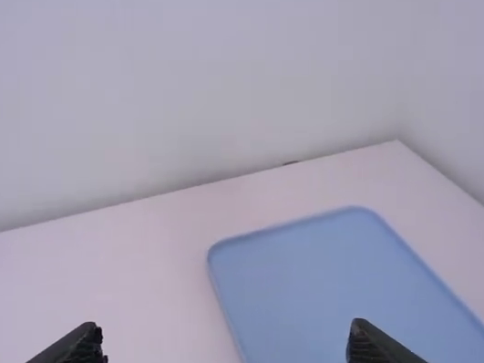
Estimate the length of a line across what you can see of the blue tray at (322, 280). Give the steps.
Physical span ≈ 28.8 cm
Edge pixels: (229, 326), (465, 307)
Span in pixels = √((465 - 229)² + (326 - 307)²) = 237 px
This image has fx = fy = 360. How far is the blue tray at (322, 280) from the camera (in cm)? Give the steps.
Distance = focal length × physical span / span in pixels = 360 × 28.8 / 237 = 43.7 cm
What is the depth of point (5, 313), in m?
0.433
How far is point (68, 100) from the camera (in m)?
0.466
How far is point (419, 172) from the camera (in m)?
0.629
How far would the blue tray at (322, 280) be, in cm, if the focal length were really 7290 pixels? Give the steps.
Distance = focal length × physical span / span in pixels = 7290 × 28.8 / 237 = 885.9 cm
